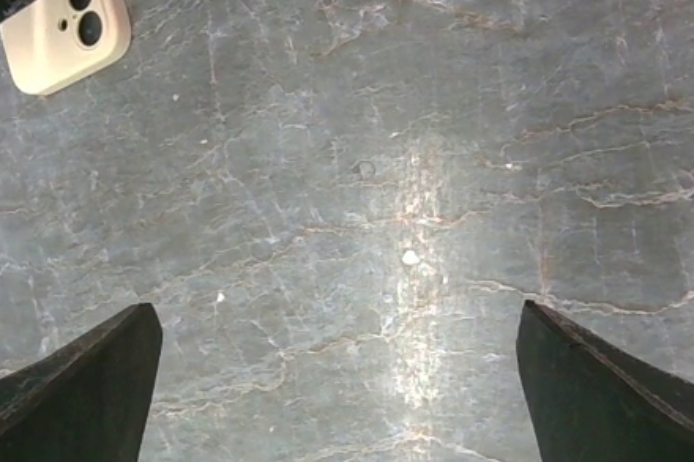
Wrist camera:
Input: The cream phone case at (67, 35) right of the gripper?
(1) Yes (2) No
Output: 2
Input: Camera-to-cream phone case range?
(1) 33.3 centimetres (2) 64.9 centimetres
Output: 1
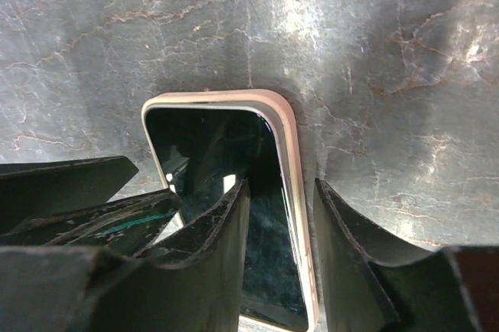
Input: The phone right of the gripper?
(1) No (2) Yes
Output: 1
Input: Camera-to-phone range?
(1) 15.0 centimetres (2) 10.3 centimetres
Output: 1
